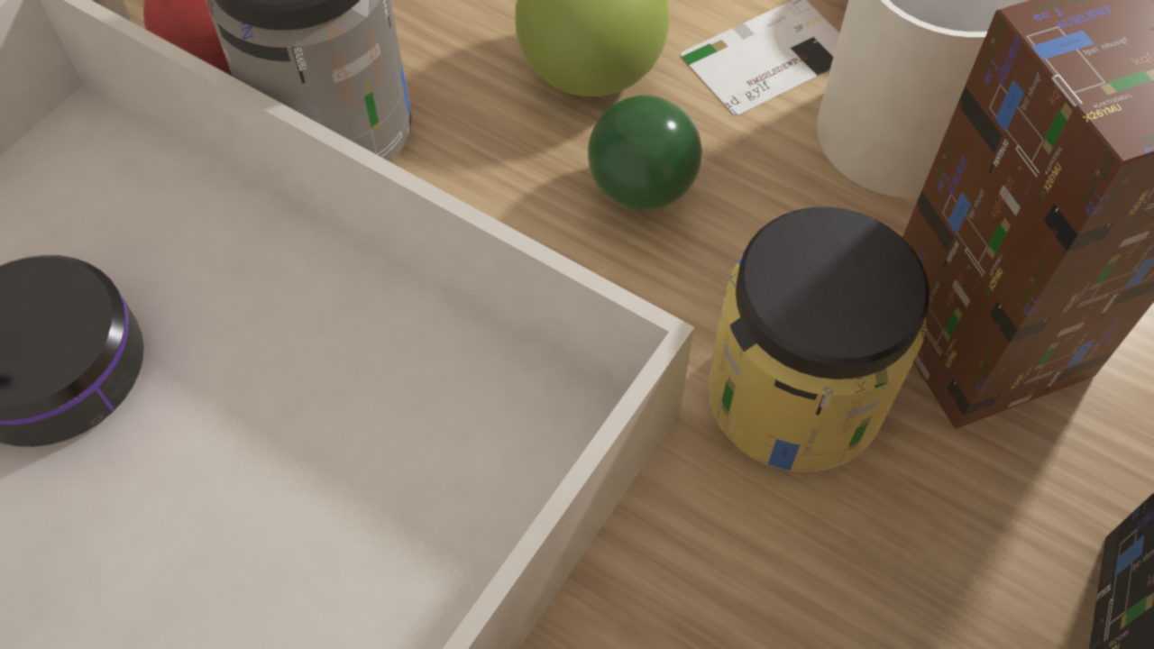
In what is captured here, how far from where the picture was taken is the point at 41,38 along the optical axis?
0.59 m

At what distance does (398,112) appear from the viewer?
1.927 ft

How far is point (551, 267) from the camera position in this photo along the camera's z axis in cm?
48.5

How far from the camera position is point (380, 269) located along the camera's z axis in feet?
1.87

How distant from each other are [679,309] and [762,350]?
0.11 metres

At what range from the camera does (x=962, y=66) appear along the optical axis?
516mm

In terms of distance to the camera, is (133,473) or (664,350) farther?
(133,473)

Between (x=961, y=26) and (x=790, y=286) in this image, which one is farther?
(x=961, y=26)

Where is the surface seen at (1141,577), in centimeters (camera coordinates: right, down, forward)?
(21.5, 9.6, 44.3)

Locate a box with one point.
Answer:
[1039,206]

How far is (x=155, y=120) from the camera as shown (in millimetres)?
613

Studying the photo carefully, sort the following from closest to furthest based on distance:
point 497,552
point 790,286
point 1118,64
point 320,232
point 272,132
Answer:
point 1118,64
point 790,286
point 497,552
point 272,132
point 320,232

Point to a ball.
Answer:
(645, 152)

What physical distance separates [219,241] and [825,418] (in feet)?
1.02

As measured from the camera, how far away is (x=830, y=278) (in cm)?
45.4

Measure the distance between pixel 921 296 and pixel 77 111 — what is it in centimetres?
44.9

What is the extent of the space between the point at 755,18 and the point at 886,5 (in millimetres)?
160

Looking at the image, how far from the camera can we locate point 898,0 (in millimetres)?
593

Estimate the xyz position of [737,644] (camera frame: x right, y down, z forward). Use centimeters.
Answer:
(6.6, 13.2, 47.8)
